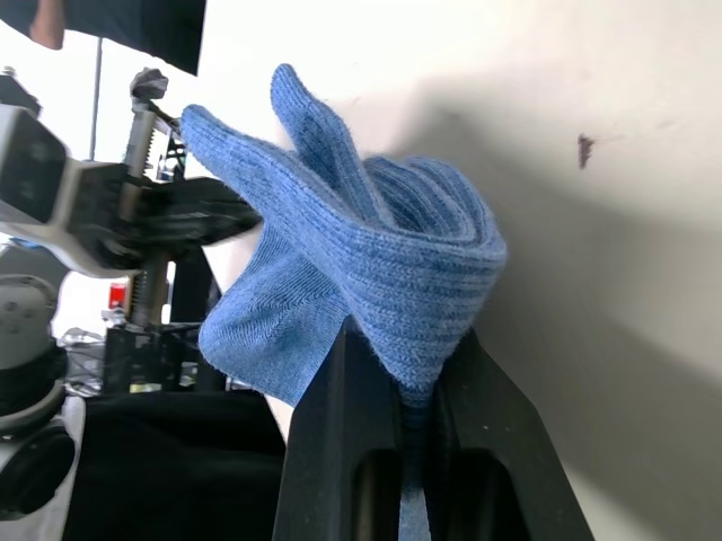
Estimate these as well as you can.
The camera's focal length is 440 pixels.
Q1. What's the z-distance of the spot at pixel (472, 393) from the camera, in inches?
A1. 2.4 inches

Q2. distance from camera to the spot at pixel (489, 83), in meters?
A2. 0.117 meters

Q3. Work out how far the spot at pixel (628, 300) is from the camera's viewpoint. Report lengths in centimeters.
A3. 8.2 centimeters

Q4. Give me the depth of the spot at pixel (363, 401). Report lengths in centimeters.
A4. 5.9 centimeters

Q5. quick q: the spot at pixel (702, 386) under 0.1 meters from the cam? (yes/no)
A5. yes

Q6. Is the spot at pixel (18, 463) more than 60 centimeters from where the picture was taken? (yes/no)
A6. no

